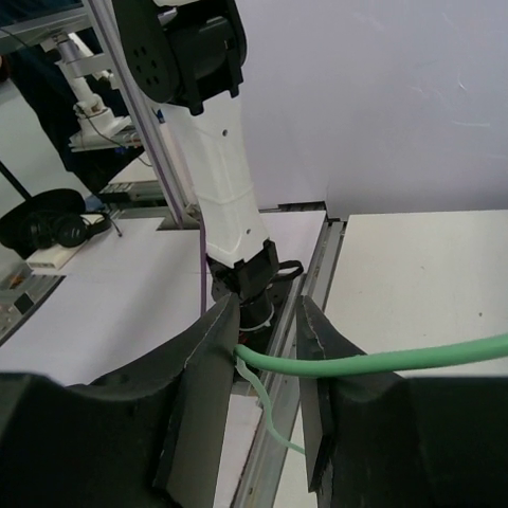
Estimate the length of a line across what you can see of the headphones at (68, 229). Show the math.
True size ≈ 7.1 cm
Edges: (67, 212), (69, 246)
Size in the image = √((69 - 67)² + (246 - 212)²) = 34 px
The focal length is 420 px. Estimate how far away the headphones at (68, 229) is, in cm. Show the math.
Depth = focal length × true size / size in the image = 420 × 7.1 / 34 = 87.7 cm
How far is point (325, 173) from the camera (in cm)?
78.4
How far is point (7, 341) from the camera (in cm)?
71.0
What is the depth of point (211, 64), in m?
0.354
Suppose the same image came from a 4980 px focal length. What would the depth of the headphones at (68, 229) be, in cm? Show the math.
Depth = focal length × true size / size in the image = 4980 × 7.1 / 34 = 1039.9 cm
